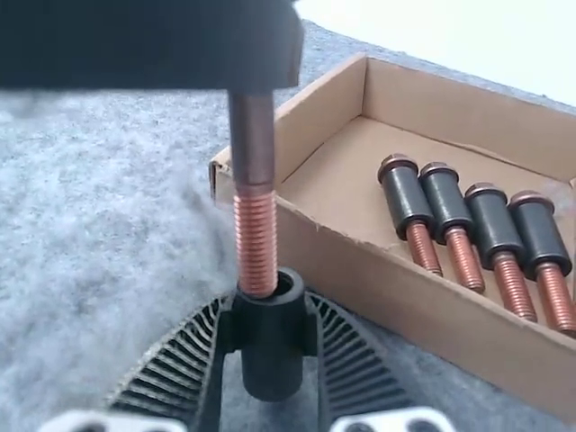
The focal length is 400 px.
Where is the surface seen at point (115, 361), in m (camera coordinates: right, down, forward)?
(-0.059, 0.047, 0.133)

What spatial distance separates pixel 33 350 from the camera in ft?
0.434

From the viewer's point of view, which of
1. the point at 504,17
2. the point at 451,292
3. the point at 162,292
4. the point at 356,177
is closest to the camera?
the point at 451,292

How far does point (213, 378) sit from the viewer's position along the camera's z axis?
0.090 m

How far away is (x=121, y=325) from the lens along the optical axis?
0.143 m

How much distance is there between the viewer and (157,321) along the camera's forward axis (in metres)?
0.146

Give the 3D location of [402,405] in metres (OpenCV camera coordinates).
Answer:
(0.020, 0.036, 0.077)

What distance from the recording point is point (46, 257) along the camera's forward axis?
0.525 feet

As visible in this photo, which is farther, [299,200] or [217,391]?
[299,200]

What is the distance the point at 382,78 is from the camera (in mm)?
261

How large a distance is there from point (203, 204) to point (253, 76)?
0.460ft

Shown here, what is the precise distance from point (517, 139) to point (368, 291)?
159 millimetres

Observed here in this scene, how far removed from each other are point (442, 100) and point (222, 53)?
8.63 inches

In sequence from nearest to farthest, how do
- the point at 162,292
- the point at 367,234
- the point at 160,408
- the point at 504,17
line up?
the point at 160,408 < the point at 162,292 < the point at 367,234 < the point at 504,17

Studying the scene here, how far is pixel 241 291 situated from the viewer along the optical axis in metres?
0.104

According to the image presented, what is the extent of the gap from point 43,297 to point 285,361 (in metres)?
0.098

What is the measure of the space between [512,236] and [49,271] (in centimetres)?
19.0

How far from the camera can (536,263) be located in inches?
6.89

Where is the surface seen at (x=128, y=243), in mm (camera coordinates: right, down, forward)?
(-71, 11, 171)

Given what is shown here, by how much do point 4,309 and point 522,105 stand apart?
0.265 metres

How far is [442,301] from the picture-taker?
12.9 cm

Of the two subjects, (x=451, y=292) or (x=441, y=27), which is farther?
(x=441, y=27)

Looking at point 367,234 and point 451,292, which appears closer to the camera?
point 451,292
